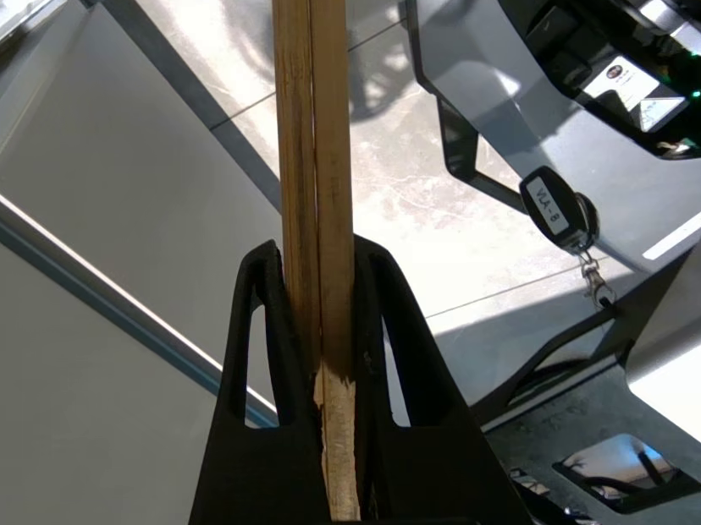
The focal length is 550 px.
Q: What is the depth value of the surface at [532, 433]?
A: ~33.9 cm
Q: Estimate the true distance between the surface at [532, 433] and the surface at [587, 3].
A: ~41.8 cm
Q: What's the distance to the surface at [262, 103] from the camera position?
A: ~83.4 cm
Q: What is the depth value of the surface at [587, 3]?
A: ~55.3 cm
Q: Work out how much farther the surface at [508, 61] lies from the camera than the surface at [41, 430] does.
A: ~20.6 cm
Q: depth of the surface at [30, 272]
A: ~37.2 cm
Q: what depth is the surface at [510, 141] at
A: ~60.2 cm
